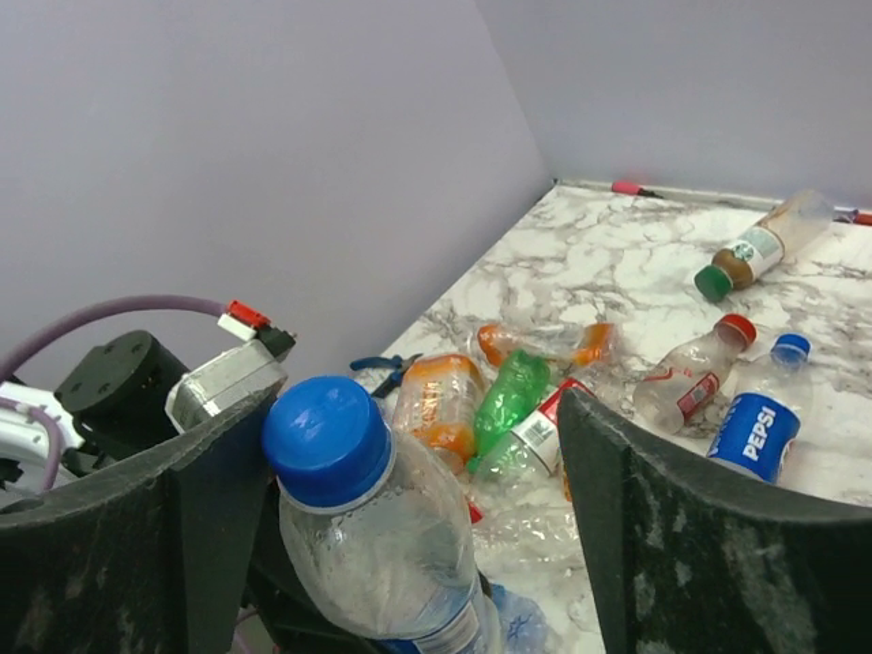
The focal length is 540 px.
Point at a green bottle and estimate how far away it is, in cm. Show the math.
Location: (522, 382)
Edges: (482, 455), (535, 355)
Apparent span = √((535 - 482)² + (455 - 355)²) = 113 px
Actual span ≈ 13.5 cm
Distance from the camera = focal length × actual span / apparent span = 540 × 13.5 / 113 = 64.5 cm
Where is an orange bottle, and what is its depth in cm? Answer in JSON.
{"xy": [443, 387], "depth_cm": 66.8}
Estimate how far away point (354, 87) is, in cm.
78.7
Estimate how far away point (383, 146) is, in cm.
83.8
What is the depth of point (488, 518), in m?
0.59
